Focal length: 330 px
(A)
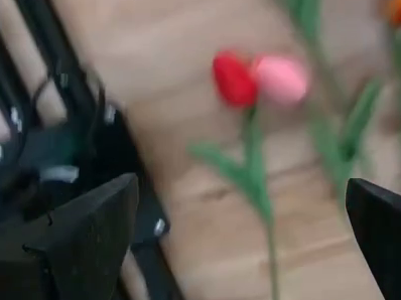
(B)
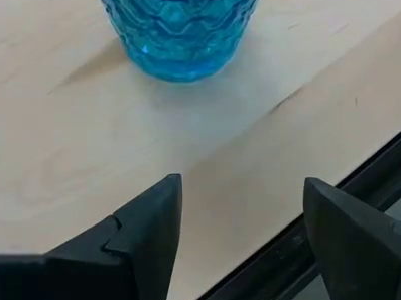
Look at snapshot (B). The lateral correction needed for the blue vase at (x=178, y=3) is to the left.
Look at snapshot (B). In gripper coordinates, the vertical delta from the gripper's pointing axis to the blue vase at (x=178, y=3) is 6 cm up.
